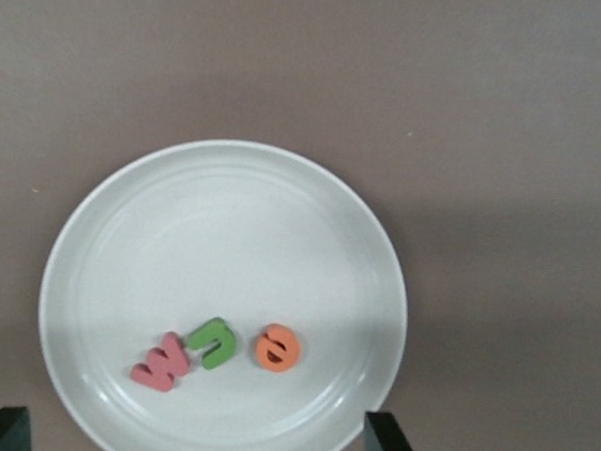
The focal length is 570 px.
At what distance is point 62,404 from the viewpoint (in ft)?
1.074

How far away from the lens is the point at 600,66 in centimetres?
32.8

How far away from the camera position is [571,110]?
330 millimetres

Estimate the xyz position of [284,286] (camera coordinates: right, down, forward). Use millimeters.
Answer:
(-10, 34, 322)

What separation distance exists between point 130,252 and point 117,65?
0.103 m

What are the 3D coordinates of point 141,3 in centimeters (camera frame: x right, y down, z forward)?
(-8.5, -11.9, 29.3)

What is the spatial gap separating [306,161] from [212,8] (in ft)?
0.321

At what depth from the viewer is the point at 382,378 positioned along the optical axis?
322 mm

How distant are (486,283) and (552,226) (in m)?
0.049

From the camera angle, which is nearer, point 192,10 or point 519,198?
point 192,10

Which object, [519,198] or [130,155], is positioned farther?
[519,198]

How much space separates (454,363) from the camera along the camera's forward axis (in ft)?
1.144

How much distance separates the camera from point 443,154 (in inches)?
12.84

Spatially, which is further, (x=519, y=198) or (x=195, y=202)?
(x=519, y=198)

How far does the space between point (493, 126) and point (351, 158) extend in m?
0.081

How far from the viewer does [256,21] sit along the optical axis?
30.2 centimetres

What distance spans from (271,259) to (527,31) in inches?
7.37

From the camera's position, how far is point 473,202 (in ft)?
1.092

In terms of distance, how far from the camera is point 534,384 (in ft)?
1.169

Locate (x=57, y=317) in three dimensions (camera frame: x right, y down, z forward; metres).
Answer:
(-0.132, 0.050, 0.295)

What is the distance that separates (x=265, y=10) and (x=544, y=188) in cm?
18.6
